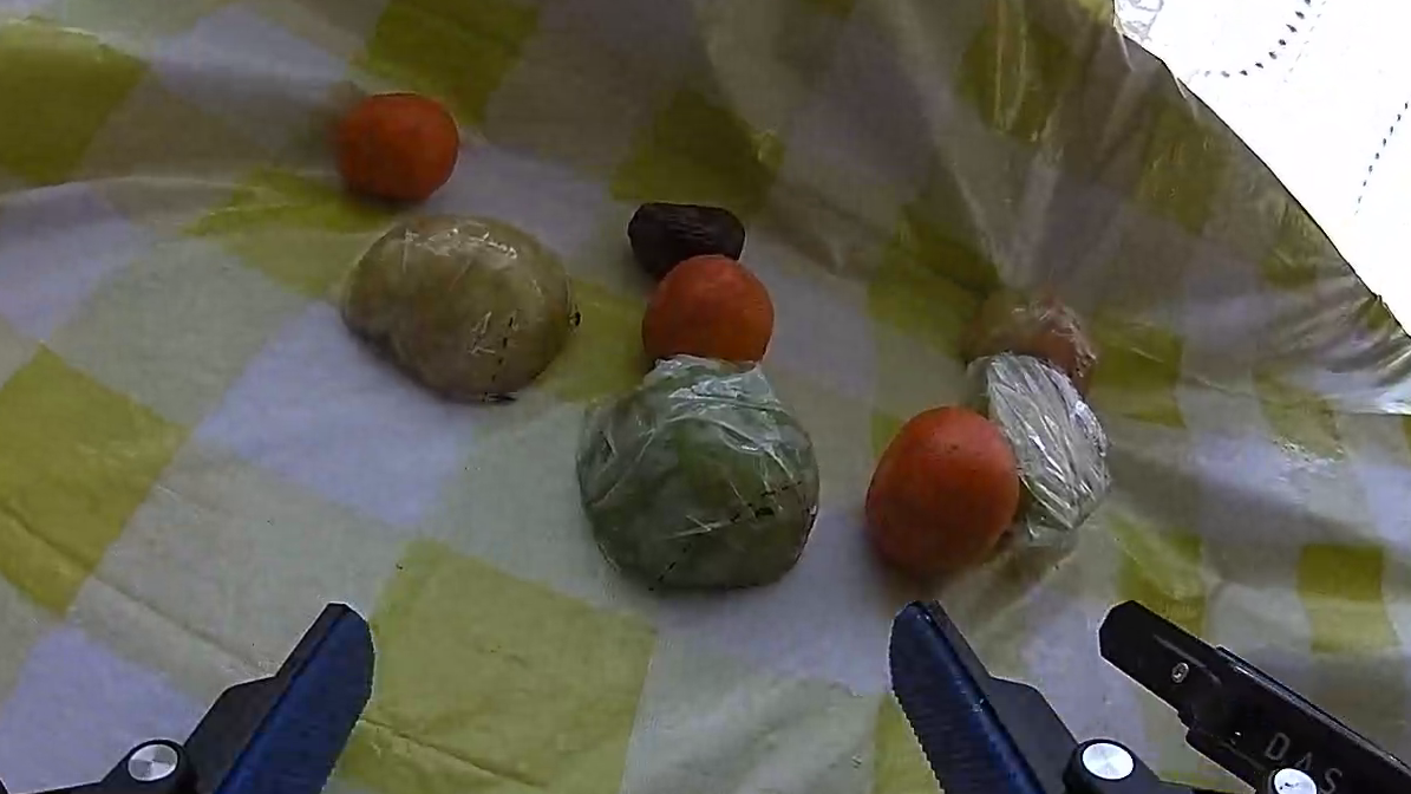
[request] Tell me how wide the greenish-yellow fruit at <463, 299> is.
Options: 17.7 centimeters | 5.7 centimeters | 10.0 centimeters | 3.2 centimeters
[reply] 5.7 centimeters
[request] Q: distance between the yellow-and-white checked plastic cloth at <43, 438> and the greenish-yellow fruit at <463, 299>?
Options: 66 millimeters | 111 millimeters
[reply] 111 millimeters
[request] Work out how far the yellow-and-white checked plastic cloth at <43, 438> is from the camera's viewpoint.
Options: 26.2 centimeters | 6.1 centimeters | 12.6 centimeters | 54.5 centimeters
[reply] 12.6 centimeters
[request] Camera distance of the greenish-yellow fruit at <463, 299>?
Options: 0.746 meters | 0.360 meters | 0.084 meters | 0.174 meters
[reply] 0.174 meters
